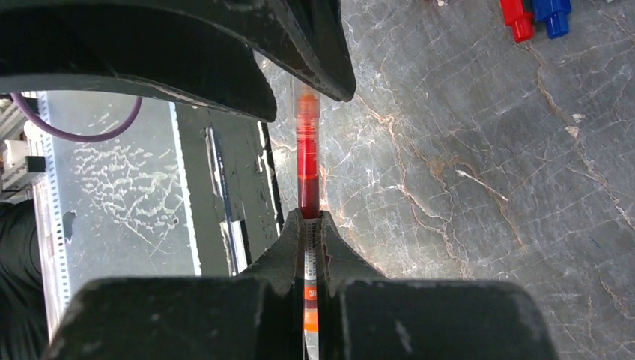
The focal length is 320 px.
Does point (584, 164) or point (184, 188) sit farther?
point (184, 188)

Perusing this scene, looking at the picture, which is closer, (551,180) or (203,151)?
(551,180)

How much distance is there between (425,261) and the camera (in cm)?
21.8

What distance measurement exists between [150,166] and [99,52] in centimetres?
33.3

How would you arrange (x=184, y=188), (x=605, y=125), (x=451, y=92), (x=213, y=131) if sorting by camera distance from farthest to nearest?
(x=184, y=188)
(x=213, y=131)
(x=451, y=92)
(x=605, y=125)

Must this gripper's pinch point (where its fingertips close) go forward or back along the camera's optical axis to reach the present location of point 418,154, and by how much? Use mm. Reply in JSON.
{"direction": "forward", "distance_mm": 69}

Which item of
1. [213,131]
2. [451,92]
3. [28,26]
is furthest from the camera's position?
[213,131]

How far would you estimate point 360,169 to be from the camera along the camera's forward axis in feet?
0.80

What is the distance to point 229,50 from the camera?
0.423 ft

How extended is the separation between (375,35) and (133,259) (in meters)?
0.39

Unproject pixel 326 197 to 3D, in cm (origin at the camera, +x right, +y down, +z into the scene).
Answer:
(0.8, 1.3, 25.9)

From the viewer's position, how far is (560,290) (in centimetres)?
17.8

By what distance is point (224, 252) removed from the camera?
322mm

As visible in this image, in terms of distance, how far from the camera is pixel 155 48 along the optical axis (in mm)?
100

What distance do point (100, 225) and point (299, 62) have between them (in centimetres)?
48.7

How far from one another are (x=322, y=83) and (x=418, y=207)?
0.449 feet

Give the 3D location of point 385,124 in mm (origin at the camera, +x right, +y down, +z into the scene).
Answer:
(49, -40, 231)

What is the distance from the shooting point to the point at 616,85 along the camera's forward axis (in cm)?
16.3

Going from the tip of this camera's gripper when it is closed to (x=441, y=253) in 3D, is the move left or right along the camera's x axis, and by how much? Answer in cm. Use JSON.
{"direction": "right", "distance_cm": 8.4}

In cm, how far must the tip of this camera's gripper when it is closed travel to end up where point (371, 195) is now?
9.8

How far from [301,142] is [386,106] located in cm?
11.3

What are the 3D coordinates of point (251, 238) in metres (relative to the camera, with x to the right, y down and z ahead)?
(-0.061, 0.054, 0.305)

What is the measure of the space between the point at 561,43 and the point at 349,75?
0.442 feet

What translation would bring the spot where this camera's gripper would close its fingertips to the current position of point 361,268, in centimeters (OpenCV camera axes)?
(1.3, 0.5, -6.8)

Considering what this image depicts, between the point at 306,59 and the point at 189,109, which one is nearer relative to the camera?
the point at 306,59

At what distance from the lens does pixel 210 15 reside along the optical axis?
0.07m

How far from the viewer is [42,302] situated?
71.8 centimetres
